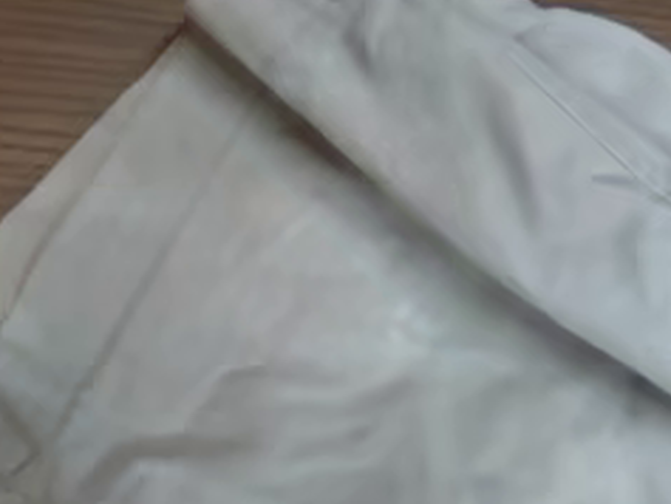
Please tell me the depth of the spot at pixel (494,471) as seen from the camera. Measure in m.
0.255 m
Let me know the depth of the spot at pixel (69,196). Measure in m.
0.251 m
Work out how far the spot at pixel (615,233) is from the spot at pixel (431,411). Measure in m.
0.073 m
Compute the depth of the spot at pixel (338,417) in camera coordinates. Measure in m.
0.249 m
how far away is the spot at pixel (338,417) from the spot at pixel (539,315)
Measure in m.
0.065 m
Give the depth of the spot at pixel (615,233) relative to the camera. Measure in m.
0.267 m
